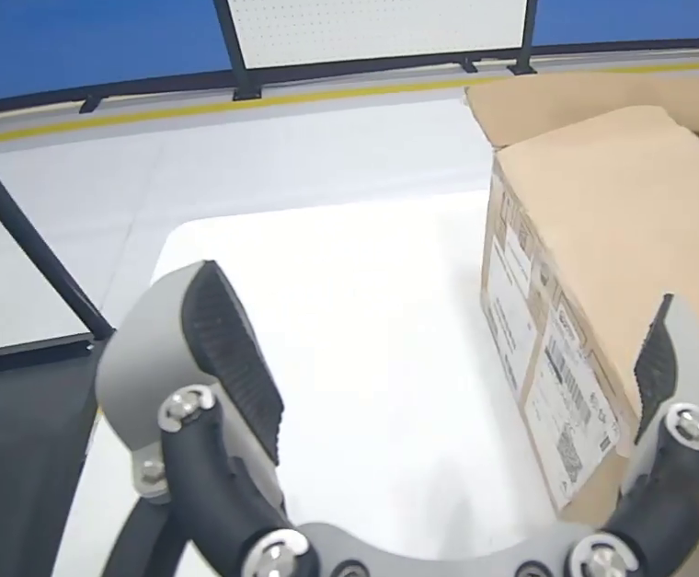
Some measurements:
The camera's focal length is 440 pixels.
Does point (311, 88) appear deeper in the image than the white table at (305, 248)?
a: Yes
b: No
a: Yes

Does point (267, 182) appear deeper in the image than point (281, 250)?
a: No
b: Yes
b: Yes

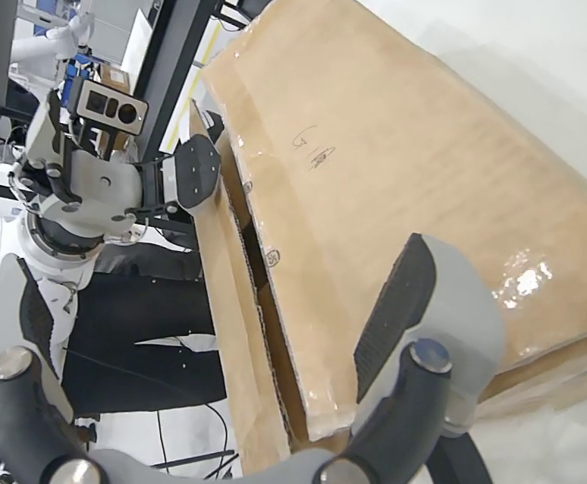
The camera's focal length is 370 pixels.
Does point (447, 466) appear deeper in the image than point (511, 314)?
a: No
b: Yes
a: No

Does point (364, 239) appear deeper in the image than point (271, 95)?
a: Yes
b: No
b: No

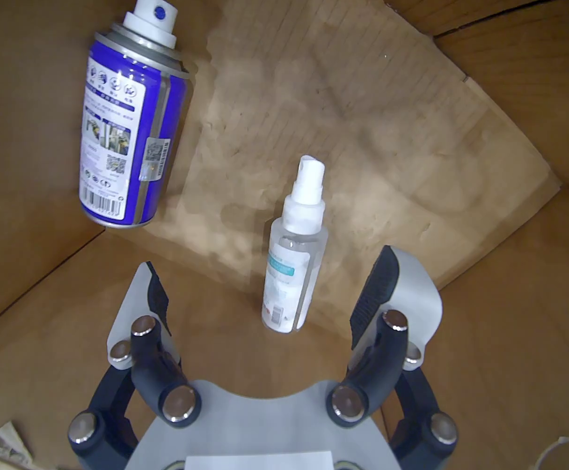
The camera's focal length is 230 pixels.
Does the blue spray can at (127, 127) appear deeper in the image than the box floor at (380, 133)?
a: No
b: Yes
a: No

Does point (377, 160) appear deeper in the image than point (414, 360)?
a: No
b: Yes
b: Yes

